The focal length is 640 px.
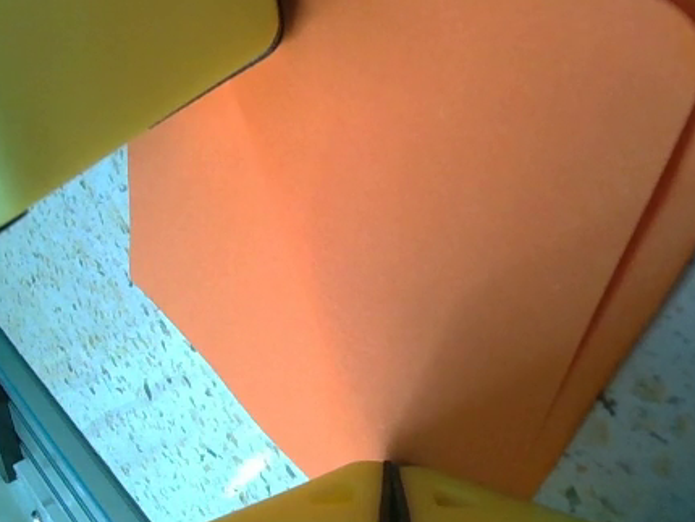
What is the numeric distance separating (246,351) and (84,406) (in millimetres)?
126

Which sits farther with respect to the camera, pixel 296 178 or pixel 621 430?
pixel 296 178

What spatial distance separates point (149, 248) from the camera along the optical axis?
0.435 feet

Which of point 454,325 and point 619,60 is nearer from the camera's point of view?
point 619,60

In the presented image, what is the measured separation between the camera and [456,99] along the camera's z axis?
0.209 feet

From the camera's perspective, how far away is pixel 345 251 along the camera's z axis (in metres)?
0.09

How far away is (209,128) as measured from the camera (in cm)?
10.0

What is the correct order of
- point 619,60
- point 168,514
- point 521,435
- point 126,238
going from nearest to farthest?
point 619,60 → point 521,435 → point 126,238 → point 168,514

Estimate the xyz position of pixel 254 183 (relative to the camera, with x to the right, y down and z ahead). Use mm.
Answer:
(-14, -12, 96)

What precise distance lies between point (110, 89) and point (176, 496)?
0.459 feet

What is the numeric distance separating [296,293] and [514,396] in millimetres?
39

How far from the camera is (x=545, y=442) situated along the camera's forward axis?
0.230 feet

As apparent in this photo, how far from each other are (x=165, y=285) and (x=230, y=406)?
2.8 cm

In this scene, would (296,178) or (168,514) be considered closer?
(296,178)

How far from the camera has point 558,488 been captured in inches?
2.79

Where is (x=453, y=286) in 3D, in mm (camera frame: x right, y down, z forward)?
(12, 3, 73)

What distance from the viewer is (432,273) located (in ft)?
0.24

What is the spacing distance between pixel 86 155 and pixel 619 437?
6.0 centimetres

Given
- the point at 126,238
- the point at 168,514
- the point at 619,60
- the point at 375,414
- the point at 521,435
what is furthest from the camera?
the point at 168,514

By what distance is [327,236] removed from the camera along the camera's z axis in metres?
0.09

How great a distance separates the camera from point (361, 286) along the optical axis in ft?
0.28

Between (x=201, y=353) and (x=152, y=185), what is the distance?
35 millimetres

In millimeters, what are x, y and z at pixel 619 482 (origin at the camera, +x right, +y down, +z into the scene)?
(28, 23, 64)
